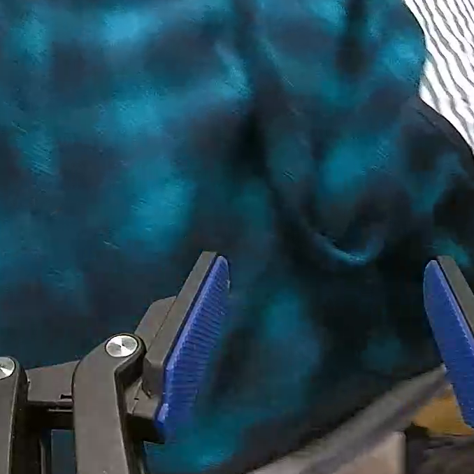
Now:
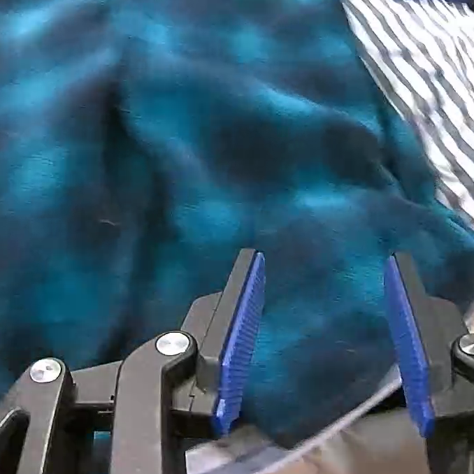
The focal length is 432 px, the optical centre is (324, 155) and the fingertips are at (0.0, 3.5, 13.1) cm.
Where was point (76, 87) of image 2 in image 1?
[198, 118]
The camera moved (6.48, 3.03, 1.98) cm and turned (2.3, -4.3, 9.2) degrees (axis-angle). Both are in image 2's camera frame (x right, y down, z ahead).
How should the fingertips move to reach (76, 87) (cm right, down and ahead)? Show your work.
Same point in image 1: (198, 118)
Lens distortion: too large to triangulate
Depth by eye ≈ 16.8 cm
Right of the camera ≈ -11.1 cm
Down from the camera ≈ -3.0 cm
Offset = (right, down, depth) - fingertips = (-11.1, -3.0, 16.8) - (0.0, 3.5, 13.1) = (-11.1, -6.5, 3.7) cm
Between the fingers? no
